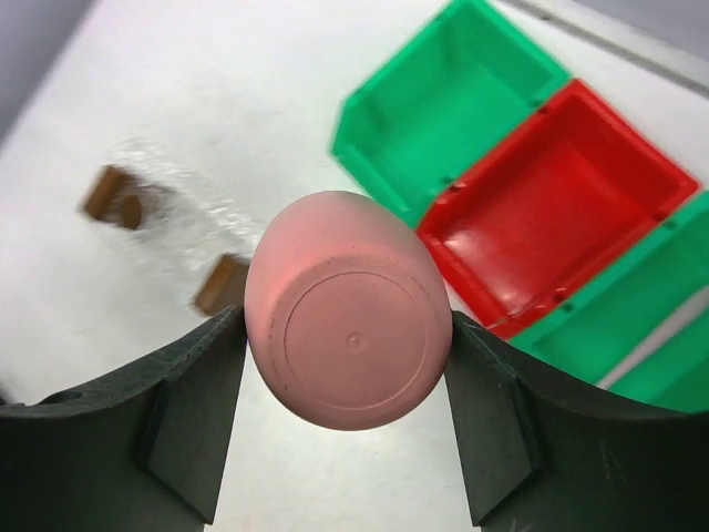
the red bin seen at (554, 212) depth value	15.4 inches
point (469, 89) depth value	16.7 inches
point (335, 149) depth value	16.5 inches
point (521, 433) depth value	3.1 inches
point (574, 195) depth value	15.2 inches
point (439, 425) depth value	15.7 inches
